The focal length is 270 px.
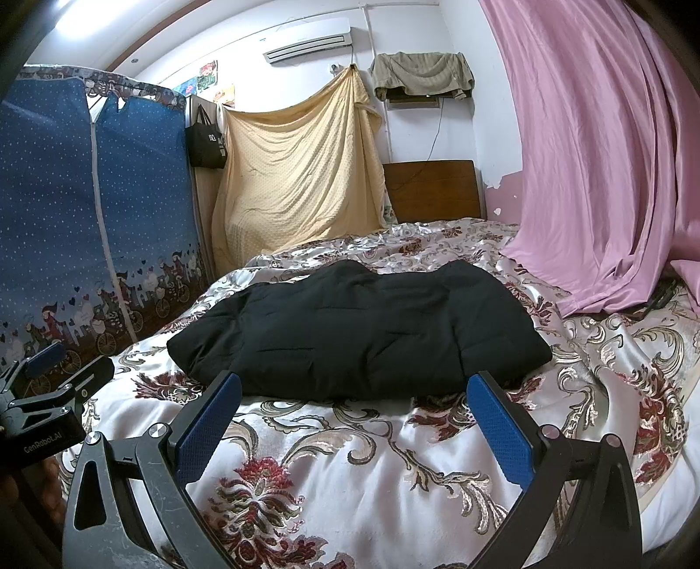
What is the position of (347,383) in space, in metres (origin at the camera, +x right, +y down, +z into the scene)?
(-0.004, 0.099, 0.294)

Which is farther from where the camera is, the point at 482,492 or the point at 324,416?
the point at 324,416

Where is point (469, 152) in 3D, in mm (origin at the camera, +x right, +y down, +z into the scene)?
(943, -1129, 1794)

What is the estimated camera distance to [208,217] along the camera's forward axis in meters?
1.581

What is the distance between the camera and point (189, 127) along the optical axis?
1236mm

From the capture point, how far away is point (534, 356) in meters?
0.255

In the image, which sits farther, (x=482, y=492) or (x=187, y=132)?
(x=187, y=132)

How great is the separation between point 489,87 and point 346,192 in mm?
1268

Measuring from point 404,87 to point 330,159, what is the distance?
86.1cm

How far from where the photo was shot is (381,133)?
1.863m

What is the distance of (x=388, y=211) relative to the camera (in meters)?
1.909

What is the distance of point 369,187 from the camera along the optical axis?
1879 millimetres

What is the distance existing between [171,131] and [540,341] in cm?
183.6

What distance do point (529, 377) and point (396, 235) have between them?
1472 millimetres

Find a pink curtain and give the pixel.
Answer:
(582, 272)

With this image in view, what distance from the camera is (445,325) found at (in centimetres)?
32.0

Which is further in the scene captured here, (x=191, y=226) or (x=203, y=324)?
(x=191, y=226)

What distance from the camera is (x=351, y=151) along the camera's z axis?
1.688 m
